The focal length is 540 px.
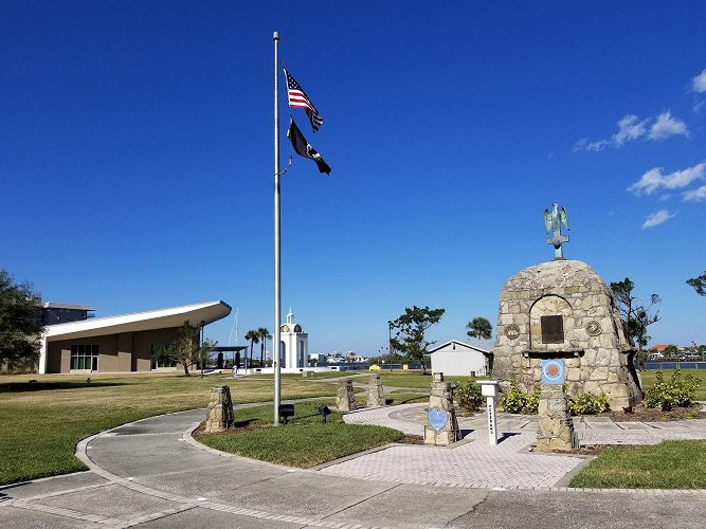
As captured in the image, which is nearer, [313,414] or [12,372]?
[313,414]

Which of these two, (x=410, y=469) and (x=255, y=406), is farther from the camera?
(x=255, y=406)

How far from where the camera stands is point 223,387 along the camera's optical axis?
15.5 meters

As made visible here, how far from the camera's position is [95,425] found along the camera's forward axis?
16554 mm

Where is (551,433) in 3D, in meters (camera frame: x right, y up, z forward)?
(4.19, -3.56, 11.39)

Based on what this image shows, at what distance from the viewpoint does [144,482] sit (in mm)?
9105

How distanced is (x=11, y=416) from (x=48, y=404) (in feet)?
16.1

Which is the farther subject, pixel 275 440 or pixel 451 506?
pixel 275 440

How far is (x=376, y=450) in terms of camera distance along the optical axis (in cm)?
1184

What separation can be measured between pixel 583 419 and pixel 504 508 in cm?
993

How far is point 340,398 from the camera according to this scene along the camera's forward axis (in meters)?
20.4

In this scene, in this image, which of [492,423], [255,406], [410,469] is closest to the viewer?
[410,469]

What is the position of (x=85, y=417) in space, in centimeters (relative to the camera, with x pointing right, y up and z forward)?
(-942, -538, 1901)

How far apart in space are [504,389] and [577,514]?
12399 mm

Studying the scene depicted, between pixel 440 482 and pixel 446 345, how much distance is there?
47821 mm

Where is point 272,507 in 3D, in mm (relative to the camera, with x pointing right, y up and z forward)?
(-1114, -3365, 7487)

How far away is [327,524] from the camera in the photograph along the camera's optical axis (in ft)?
22.0

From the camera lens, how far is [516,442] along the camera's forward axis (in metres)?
12.5

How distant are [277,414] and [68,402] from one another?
14.7 m

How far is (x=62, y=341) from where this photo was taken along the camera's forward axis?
222 ft

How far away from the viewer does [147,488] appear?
8.72 meters

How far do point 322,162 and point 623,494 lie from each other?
12.6 metres

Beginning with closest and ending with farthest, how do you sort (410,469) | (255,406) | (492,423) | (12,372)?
(410,469) < (492,423) < (255,406) < (12,372)
